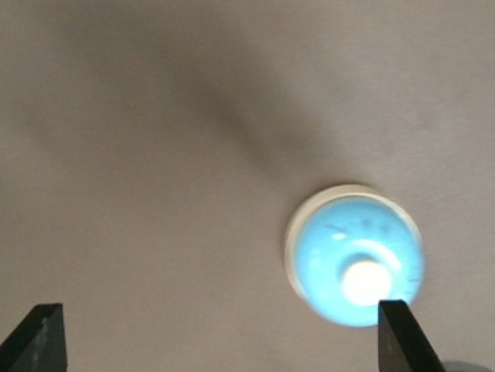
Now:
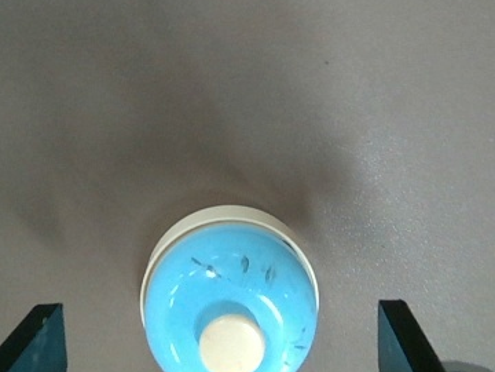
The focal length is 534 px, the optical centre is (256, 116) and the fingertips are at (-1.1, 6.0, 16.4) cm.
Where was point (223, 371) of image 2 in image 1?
[361, 301]
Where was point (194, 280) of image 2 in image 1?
[332, 240]
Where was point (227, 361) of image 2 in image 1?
[364, 294]
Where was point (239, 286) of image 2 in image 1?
[366, 241]
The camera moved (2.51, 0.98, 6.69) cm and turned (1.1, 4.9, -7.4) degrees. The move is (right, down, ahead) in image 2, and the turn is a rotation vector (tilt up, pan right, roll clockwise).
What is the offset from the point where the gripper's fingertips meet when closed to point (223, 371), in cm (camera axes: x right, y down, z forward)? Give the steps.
Same point in image 1: (361, 301)
Lens distortion: small
Without the rotation = (361, 301) rotated by (-1.1, -4.9, 7.4) degrees = (290, 319)
Shift in x = 290 - 223 = 67 px
Pixels from centre = 290 - 256 = 34 px
Depth = (focal length · move right - pixels from centre · move ahead) / shift = (534 · 2.51 - 34 · 6.69) / 67 = (1340.34 - 227.46) / 67 = 1112.88 / 67 = 16.6 cm
Right of the camera = (x - centre x) · depth / focal length = (223 - 256) · 16.6 / 534 = -1.0 cm
Down from the camera = (y - centre y) · depth / focal length = (371 - 116) · 16.6 / 534 = 7.9 cm
Offset = (right, down, depth) - fingertips = (-1.0, 7.9, 16.6) - (-1.1, 6.0, 16.4) = (0.1, 1.9, 0.2) cm
Between the fingers? no
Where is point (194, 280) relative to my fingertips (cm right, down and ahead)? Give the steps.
Same point in image 1: (332, 240)
Lens distortion: small
Without the rotation = (332, 240) rotated by (-1.1, -4.9, 7.4) degrees = (269, 256)
Shift in x = 269 - 194 = 75 px
Pixels from centre = 269 - 256 = 13 px
Depth = (focal length · move right - pixels from centre · move ahead) / shift = (534 · 2.51 - 13 · 6.69) / 75 = (1340.34 - 86.97) / 75 = 1253.37 / 75 = 16.7 cm
Right of the camera = (x - centre x) · depth / focal length = (194 - 256) · 16.7 / 534 = -1.9 cm
Down from the camera = (y - centre y) · depth / focal length = (280 - 116) · 16.7 / 534 = 5.1 cm
Offset = (right, down, depth) - fingertips = (-1.9, 5.1, 16.7) - (-1.1, 6.0, 16.4) = (-0.8, -0.9, 0.3) cm
Between the fingers? yes
